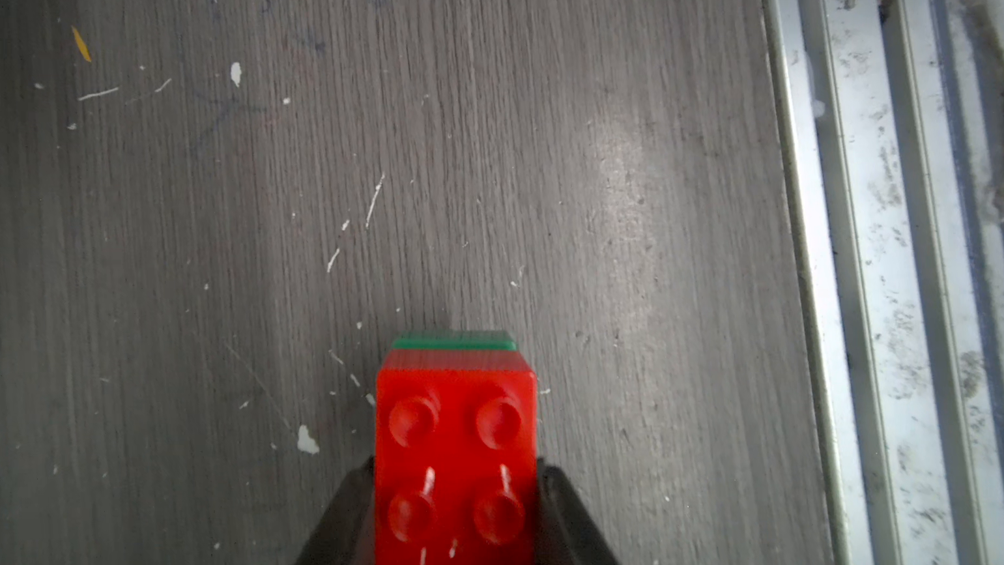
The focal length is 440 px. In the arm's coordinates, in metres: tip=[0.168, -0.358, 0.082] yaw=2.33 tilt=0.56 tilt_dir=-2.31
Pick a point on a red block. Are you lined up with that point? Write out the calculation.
Red block: at (458, 399)
Spot straight below the gripper: (446, 495)
Gap right in the image ≈ 0.003 m
Gap up in the image ≈ 0.023 m
Image right, in the arm's axes = (cos(yaw), sin(yaw)) = (cos(2.33), sin(2.33)) = (-0.688, 0.725)
Image up, in the arm's axes = (-sin(yaw), cos(yaw)) = (-0.725, -0.688)
Move = gap right * image right + gap up * image up = 0.003 * (-0.688, 0.725) + 0.023 * (-0.725, -0.688) = (-0.019, -0.014) m
Goal = tip + move = (0.168, -0.358) + (-0.019, -0.014) = (0.149, -0.372) m
Length of the move = sqrt((-0.019)^2 + (-0.014)^2) = 0.024 m
Lined up (within 0.02 m)? 0.024 >= 0.02, so no
